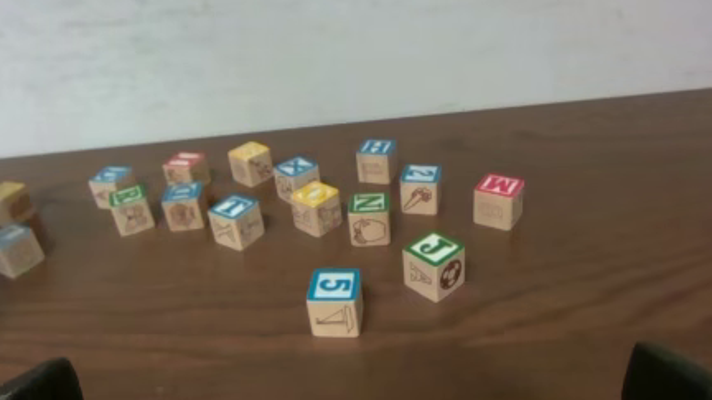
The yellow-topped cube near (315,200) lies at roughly 423 millimeters from the camera.
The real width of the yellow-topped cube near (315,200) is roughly 37 millimeters.
